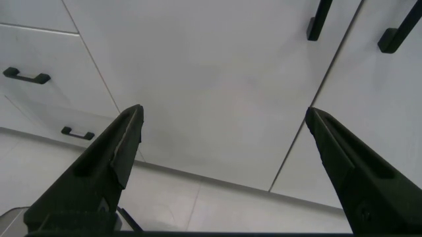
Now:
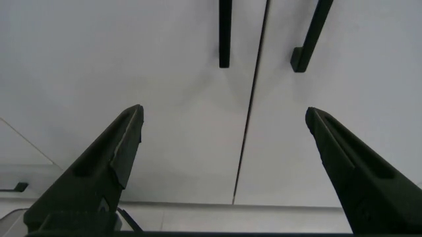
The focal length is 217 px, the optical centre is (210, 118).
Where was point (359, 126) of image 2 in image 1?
out of view
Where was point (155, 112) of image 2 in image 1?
[229, 80]
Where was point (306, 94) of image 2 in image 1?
[384, 79]
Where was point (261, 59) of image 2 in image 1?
[348, 37]
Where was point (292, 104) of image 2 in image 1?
[365, 88]
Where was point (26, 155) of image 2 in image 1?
[104, 106]
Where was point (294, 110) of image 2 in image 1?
[365, 95]
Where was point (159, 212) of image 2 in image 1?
[196, 186]
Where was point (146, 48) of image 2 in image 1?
[245, 14]
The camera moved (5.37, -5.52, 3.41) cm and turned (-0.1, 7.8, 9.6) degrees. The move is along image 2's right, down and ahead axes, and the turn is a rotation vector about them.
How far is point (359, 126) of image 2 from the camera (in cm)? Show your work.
Match in image 1: out of view, so can't triangulate
Estimated depth ≈ 32.2 cm
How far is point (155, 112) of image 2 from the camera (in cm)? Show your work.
Match in image 1: (229, 80)
Lens distortion: small
Without the rotation = (229, 80) rotated by (0.1, -7.8, -9.6) degrees = (193, 79)
Shift in x = 193 - 155 = 38 px
Pixels from centre = 193 - 210 = -17 px
Depth = (focal length × move right - pixels from centre × move ahead) / shift = (217 × 5.37 - (-17) × 3.41) / 38 = (1165.29 - (-57.97)) / 38 = 1223.26 / 38 = 32.2 cm
